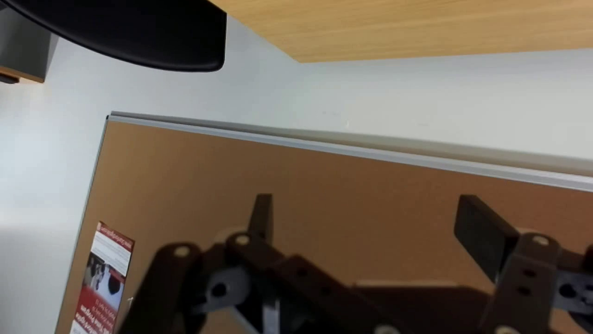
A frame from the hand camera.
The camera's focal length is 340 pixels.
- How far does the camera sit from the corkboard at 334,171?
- about 0.74 metres
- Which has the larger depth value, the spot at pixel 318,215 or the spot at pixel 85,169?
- the spot at pixel 85,169
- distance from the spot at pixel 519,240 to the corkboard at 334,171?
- about 0.62 metres
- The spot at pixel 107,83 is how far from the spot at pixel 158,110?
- about 0.48 metres
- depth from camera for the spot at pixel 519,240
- about 0.12 metres
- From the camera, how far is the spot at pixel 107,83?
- about 1.51 metres
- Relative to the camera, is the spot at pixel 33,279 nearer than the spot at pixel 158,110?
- no
